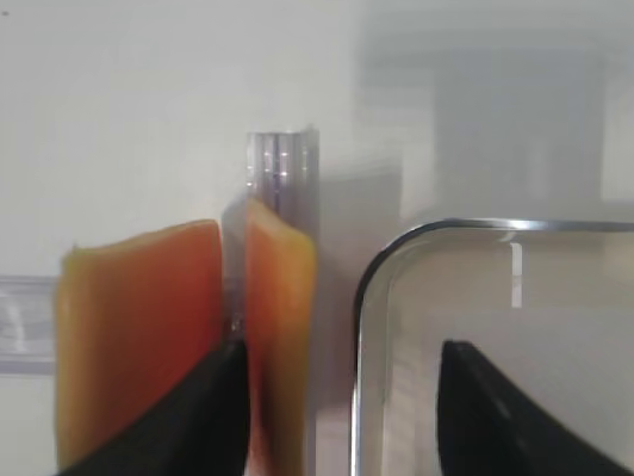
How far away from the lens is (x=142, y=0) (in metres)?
0.183

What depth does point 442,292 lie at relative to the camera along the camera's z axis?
0.191 meters

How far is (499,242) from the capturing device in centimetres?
18.6

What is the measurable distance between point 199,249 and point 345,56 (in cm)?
7.4

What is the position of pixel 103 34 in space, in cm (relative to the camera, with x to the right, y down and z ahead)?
(-6.7, -6.4, 18.6)

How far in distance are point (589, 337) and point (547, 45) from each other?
0.093m

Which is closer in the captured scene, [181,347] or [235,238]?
[181,347]

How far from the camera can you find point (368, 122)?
182 mm

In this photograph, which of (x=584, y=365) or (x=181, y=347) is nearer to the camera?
(x=181, y=347)

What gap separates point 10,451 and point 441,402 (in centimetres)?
17.8

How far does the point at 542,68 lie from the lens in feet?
0.569

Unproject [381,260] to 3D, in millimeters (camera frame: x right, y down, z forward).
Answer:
(21, 7, 189)

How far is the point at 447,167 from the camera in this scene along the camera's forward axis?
0.182m

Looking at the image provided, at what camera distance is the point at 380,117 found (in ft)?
0.597

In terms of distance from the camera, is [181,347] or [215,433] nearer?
[215,433]

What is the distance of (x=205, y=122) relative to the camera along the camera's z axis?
18.8cm

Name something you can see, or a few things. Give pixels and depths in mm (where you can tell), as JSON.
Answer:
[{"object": "tray", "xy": [368, 283], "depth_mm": 191}, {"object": "clear slotted rack", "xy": [283, 171]}]

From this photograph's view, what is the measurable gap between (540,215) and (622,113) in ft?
0.125
